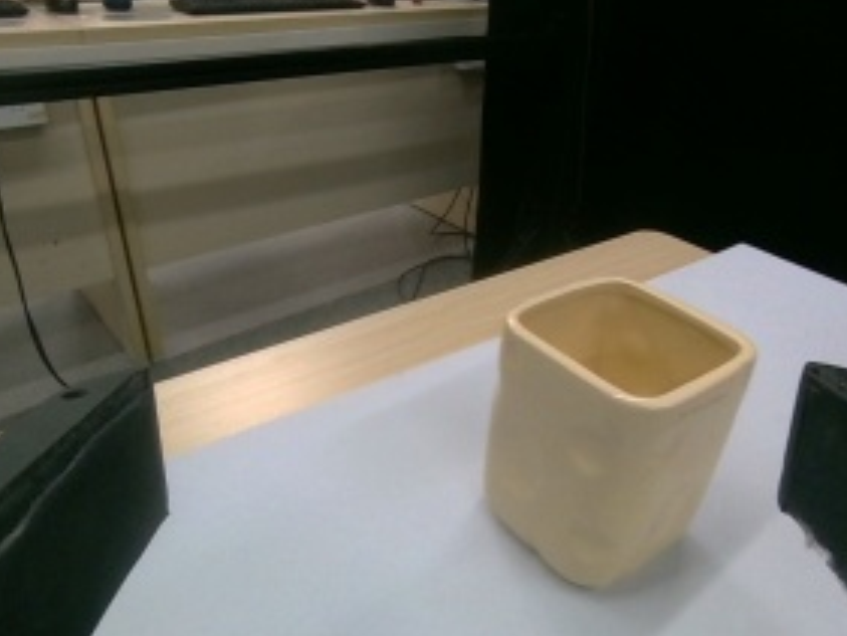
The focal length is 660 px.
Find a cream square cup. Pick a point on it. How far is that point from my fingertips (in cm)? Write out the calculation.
Where the fingertips would meet: pixel (463, 391), depth ≈ 11.4 cm
Cream square cup: pixel (625, 369), depth ≈ 32.2 cm
Forward = object depth - fingertip depth = 32.2 - 11.4 = 20.8 cm
Right of the fingertips ≈ 9.7 cm
Down from the fingertips ≈ 0.3 cm
Straight-line distance = sqrt(forward^2 + right^2 + down^2) = sqrt(20.8^2 + 9.7^2 + 0.3^2) = 23.0 cm
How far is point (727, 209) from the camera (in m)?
1.164
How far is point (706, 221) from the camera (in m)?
1.213
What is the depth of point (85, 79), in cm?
86.3
